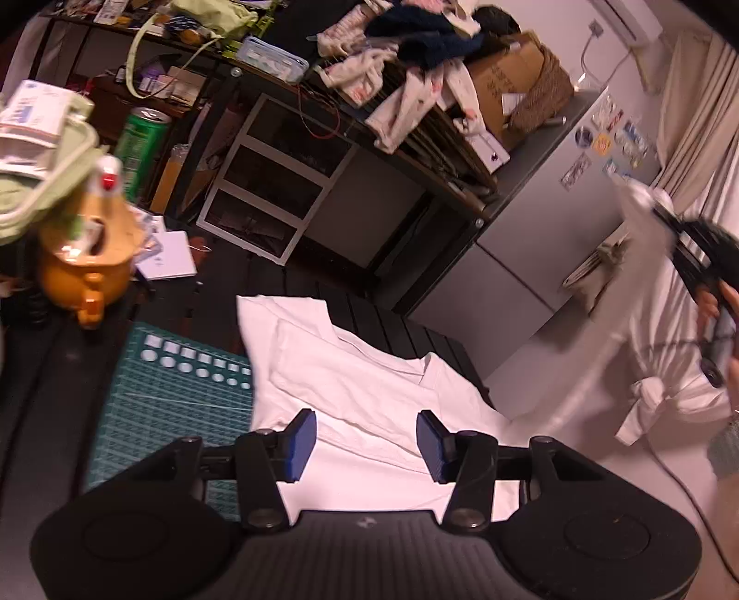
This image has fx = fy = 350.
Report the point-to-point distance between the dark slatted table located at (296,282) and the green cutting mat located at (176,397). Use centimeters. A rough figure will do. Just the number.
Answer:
29
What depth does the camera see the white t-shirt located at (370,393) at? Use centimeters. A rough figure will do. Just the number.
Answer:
41
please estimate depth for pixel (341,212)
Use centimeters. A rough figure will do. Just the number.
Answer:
154
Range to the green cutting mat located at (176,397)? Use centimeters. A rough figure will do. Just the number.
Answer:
26
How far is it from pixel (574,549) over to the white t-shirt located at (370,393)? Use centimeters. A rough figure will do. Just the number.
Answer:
37
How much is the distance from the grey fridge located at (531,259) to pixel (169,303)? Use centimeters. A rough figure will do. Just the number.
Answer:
115
